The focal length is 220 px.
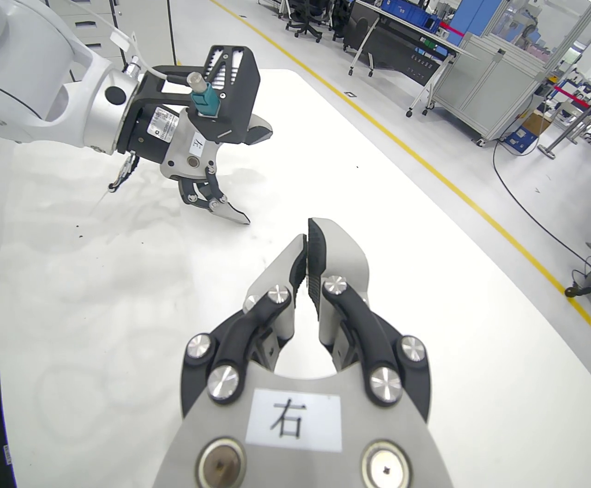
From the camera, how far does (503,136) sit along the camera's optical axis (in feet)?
8.502

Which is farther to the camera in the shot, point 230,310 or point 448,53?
point 448,53

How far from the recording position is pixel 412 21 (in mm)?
2163

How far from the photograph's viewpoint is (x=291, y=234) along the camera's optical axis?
11.69 inches

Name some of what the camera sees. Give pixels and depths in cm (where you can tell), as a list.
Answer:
- white paper-like label [294, 417]
- small tag [199, 144]: 22.9 cm

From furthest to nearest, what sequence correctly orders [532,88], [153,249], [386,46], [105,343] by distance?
[386,46]
[532,88]
[153,249]
[105,343]

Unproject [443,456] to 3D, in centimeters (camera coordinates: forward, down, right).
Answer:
(18.7, 21.4, 13.6)

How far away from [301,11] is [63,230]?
4.794 meters

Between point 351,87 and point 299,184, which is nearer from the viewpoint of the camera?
point 299,184

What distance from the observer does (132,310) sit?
0.213m

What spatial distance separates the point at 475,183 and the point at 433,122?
101.9cm

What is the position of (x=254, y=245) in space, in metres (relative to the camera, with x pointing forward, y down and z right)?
(0.278, 0.017, -0.056)

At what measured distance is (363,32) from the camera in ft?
10.056

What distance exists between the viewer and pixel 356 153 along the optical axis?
441mm

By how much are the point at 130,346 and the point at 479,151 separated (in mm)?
3153

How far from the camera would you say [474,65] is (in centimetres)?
220.7

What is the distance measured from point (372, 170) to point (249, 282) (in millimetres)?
311

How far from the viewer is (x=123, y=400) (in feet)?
0.561
